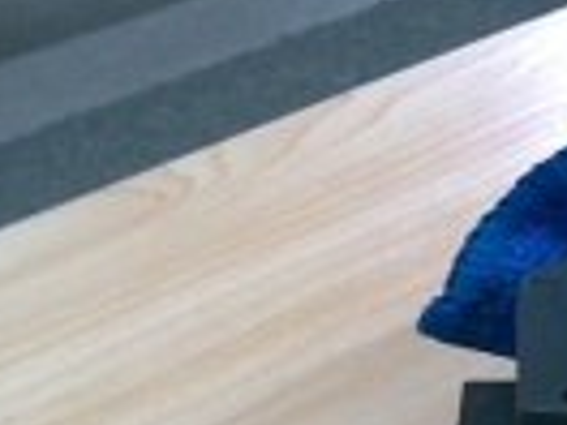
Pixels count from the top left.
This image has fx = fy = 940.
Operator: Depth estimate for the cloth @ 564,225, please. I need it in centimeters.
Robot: 10.5 cm, roughly.
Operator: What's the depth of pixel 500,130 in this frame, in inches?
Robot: 14.2 in from the camera.
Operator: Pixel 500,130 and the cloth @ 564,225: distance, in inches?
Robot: Roughly 10.3 in in a straight line.
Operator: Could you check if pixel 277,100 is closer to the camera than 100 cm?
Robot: no
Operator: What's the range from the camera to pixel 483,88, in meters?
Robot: Maybe 0.381 m.
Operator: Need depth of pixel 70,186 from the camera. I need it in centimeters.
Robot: Somewhere near 134.3 cm.
